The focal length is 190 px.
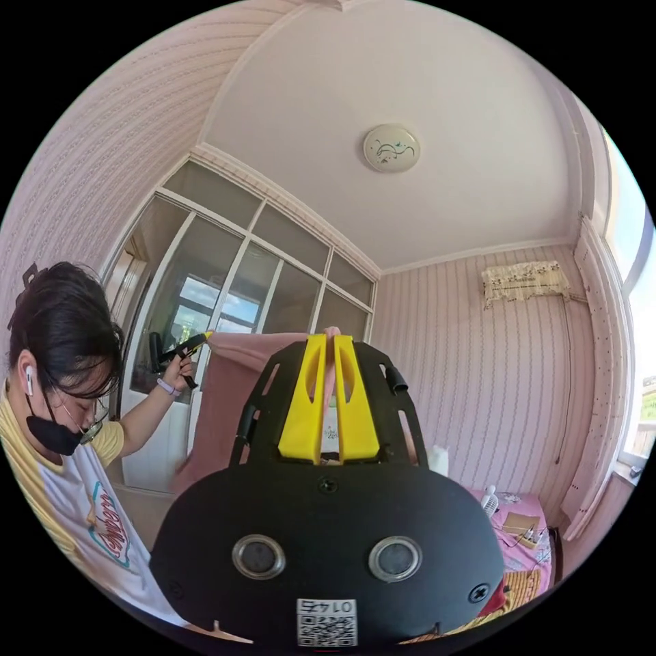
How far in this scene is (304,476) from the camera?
0.150ft

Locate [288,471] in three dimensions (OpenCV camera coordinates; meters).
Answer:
(-0.012, 0.040, 0.047)

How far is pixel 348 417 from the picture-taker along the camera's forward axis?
6.9 centimetres

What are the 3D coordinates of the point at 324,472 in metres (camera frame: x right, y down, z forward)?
(-0.001, 0.040, 0.047)

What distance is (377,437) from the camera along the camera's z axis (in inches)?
2.43

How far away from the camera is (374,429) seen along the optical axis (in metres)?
0.064

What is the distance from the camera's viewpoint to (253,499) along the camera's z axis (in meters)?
0.039

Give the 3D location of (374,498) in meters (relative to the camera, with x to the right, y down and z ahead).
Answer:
(0.013, 0.045, 0.040)

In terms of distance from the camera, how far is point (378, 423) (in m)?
0.066

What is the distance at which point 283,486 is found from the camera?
0.140ft

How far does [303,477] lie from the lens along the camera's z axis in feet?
0.149

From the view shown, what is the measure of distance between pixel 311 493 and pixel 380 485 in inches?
0.77

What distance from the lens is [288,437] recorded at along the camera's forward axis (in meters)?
0.062
